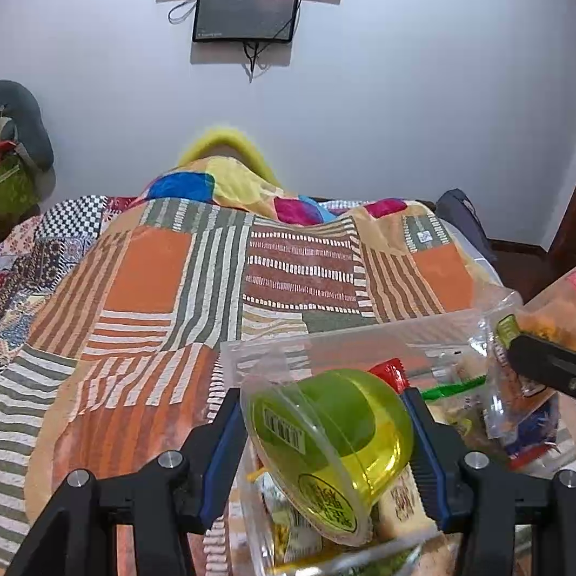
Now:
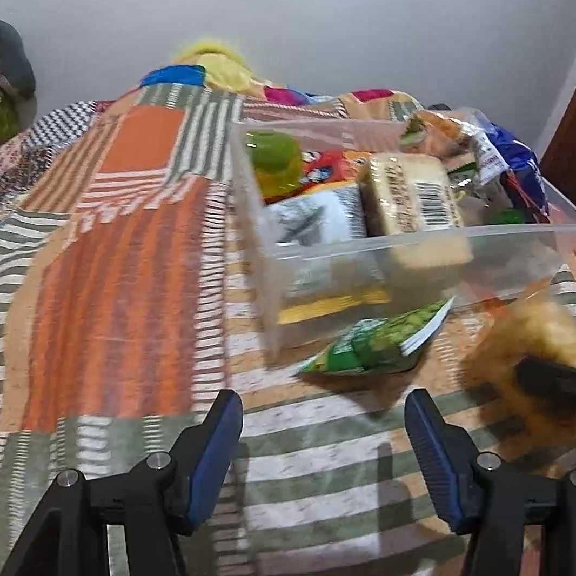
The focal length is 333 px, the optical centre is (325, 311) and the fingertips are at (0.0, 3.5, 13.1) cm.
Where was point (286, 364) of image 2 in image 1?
out of view
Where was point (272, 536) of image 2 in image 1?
out of view
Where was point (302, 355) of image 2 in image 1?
out of view
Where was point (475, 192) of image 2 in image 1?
[483, 417]
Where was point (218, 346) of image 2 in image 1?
[225, 571]
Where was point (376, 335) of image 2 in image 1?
out of view
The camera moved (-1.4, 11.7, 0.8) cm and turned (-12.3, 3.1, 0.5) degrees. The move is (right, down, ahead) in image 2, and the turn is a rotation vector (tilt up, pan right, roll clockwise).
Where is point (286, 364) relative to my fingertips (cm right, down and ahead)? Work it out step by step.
Match in image 1: out of view, so can't triangulate
Depth: about 17.8 cm
Right of the camera = (x - centre x) * depth / focal length = (286 - 325) * 17.8 / 333 = -2.1 cm
Down from the camera = (y - centre y) * depth / focal length = (364 - 311) * 17.8 / 333 = 2.8 cm
Offset = (right, down, depth) - fingertips = (-2.1, 2.8, 17.8) - (0.0, 3.5, 13.1) = (-2.1, -0.7, 4.7) cm
Between the fingers? no
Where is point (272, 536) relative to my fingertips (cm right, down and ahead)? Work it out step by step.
Match in image 1: out of view, so can't triangulate
Depth: about 12.5 cm
Right of the camera: about -2.4 cm
Down from the camera: about 10.3 cm
Offset = (right, down, depth) - fingertips = (-2.4, 10.3, 12.5) - (0.0, 3.5, 13.1) = (-2.4, 6.8, -0.6) cm
Between the fingers? no
